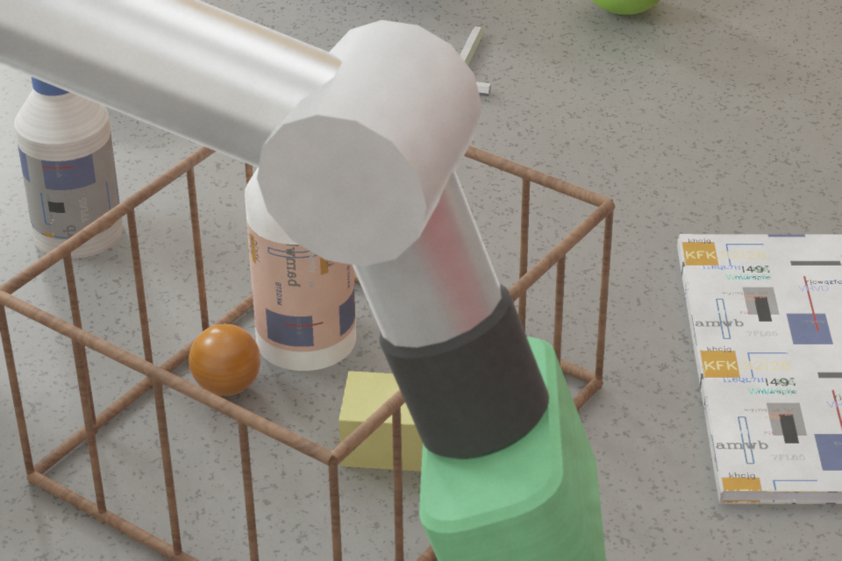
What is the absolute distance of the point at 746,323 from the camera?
1.15m

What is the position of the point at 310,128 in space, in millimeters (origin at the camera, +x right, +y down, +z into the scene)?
(-36, -49, 601)

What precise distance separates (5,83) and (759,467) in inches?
26.31

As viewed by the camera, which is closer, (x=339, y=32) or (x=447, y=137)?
(x=447, y=137)

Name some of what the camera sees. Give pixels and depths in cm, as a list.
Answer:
- ball (224, 359): 109.1 cm

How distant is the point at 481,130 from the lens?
1.35 m

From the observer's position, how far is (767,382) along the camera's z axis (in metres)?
1.11

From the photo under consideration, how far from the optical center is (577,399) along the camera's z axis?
1101mm

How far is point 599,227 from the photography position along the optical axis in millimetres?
1253

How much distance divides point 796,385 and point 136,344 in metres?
0.40

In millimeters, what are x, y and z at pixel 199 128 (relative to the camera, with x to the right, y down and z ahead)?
(-74, -51, 626)

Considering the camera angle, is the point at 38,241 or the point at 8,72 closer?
the point at 38,241

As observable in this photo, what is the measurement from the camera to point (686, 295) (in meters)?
1.19

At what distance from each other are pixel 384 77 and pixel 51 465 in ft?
1.71

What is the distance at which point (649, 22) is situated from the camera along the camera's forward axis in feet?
4.84

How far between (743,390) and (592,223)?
158 millimetres

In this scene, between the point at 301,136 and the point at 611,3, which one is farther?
the point at 611,3

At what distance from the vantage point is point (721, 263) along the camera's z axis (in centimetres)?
120.3
